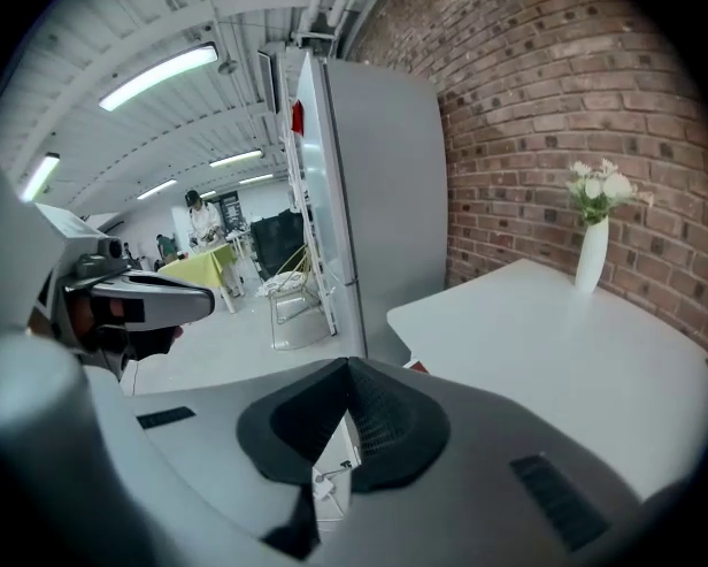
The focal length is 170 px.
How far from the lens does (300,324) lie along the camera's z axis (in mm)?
1581

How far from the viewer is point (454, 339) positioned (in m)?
0.275

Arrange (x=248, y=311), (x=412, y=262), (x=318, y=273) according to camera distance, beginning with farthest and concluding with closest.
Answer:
1. (x=248, y=311)
2. (x=318, y=273)
3. (x=412, y=262)

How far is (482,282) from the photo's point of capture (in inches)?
16.20

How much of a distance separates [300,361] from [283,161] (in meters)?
4.247

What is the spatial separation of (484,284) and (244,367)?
1596mm

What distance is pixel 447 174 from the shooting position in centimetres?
68.6

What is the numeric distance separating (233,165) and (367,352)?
15.736 feet

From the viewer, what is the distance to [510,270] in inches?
17.14

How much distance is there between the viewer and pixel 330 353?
1240 mm

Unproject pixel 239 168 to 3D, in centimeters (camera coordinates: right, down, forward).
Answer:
(-268.4, -269.2, 315.5)

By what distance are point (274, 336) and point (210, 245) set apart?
152.5 centimetres

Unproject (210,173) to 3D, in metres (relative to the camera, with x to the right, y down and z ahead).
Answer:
(-3.418, -2.620, 2.972)

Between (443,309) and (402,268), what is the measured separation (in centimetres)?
40.0

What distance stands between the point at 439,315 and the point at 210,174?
5.198 m

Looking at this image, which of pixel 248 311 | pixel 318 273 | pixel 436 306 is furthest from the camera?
pixel 248 311

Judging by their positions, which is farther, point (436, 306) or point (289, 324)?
point (289, 324)

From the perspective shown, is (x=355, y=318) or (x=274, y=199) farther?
(x=274, y=199)

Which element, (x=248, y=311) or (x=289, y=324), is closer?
(x=289, y=324)

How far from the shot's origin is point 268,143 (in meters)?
3.068

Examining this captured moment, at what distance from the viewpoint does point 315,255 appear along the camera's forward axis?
3.629 feet

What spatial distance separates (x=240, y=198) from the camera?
341.5 cm

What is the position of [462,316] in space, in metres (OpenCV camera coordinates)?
(0.220, 0.069, 0.319)
